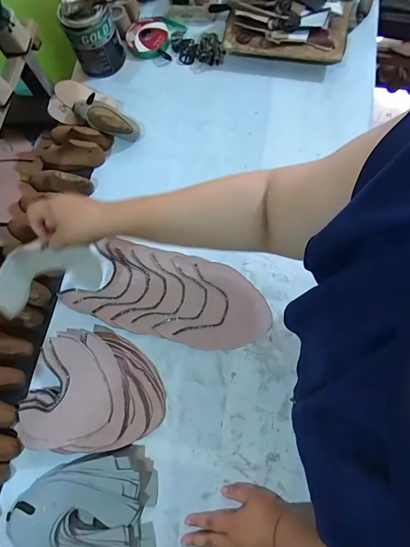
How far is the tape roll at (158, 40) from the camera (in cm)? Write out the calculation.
Edge pixels: (129, 50), (185, 26)
Physical size ≈ 14.6 cm
Size in the image = √((185 − 129)² + (50 − 26)²) = 61 px
Focal length ≈ 340 px
Distance from the camera = focal length × physical size ÷ size in the image = 340 × 14.6 ÷ 61 = 81.4 cm
